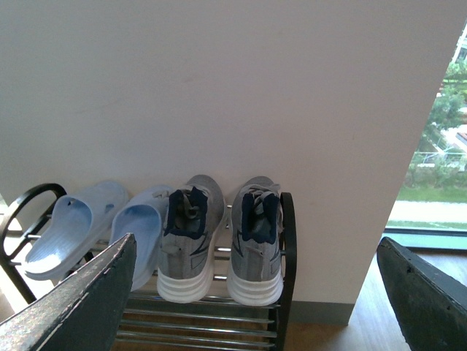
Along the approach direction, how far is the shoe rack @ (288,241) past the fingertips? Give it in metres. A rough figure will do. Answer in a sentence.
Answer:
Along the gripper's pointing direction, the shoe rack @ (288,241) lies ahead of the fingertips by 0.26 metres.
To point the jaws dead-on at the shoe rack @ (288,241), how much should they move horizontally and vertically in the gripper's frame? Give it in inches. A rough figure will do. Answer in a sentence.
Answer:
Move the gripper 3 inches to the right and 9 inches down.
